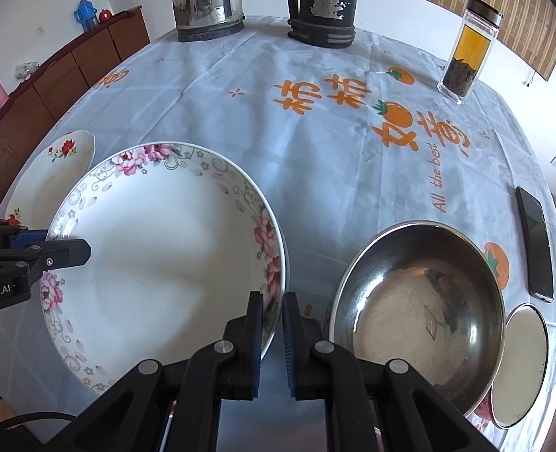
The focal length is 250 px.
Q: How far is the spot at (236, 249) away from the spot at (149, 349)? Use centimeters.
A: 9.4 cm
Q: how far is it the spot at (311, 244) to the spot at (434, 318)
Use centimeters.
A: 10.8 cm
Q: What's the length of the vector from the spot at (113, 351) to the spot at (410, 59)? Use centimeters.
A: 66.3 cm
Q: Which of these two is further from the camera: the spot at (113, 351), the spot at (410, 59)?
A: the spot at (410, 59)
